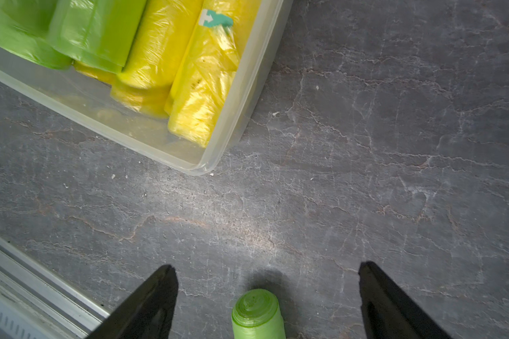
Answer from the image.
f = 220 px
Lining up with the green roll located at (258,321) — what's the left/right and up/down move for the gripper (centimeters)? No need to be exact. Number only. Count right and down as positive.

(-1, 14)

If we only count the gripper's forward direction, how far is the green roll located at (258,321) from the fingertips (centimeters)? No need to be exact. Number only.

6

